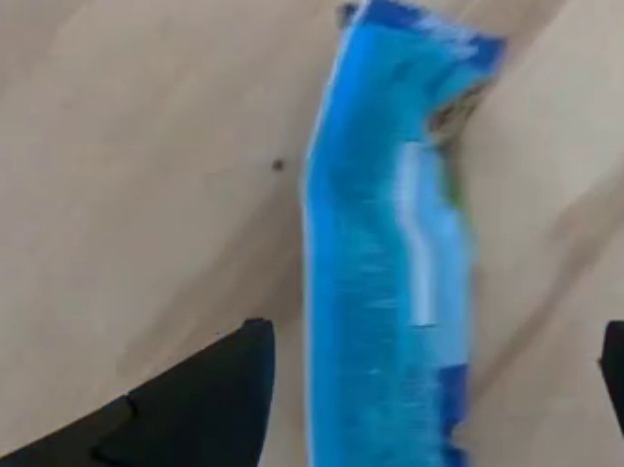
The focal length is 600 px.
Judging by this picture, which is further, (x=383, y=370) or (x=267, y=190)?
(x=267, y=190)

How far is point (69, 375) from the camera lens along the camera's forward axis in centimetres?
15.3

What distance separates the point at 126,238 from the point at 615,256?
0.401 ft

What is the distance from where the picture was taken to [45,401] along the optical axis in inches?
6.02

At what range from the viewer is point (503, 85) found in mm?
147

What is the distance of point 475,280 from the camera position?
5.66 inches

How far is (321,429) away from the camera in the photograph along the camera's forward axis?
12.3cm

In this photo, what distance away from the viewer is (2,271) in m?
0.156

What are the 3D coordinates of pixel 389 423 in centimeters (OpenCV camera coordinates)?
(1.7, 4.1, 12.5)

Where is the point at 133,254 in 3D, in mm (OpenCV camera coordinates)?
(-43, 5, 153)

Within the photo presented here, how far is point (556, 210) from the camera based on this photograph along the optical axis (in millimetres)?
143

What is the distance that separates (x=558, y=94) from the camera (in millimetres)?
145

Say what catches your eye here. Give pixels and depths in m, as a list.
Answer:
- blue bar (391, 276): 0.127 m

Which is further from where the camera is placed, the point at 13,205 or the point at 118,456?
the point at 13,205

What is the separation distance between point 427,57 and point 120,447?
0.099 m

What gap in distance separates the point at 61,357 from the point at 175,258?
37mm

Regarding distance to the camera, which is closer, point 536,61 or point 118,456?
point 118,456

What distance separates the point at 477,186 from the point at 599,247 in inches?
1.35
